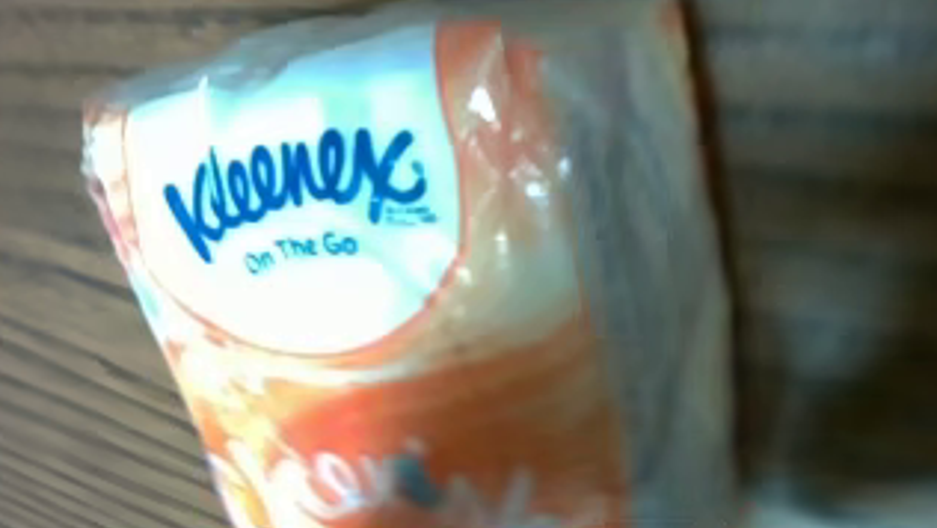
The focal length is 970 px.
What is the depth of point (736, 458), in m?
0.104
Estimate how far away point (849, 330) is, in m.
0.095
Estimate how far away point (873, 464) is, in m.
0.100
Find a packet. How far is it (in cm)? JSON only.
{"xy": [398, 191], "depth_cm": 7.4}
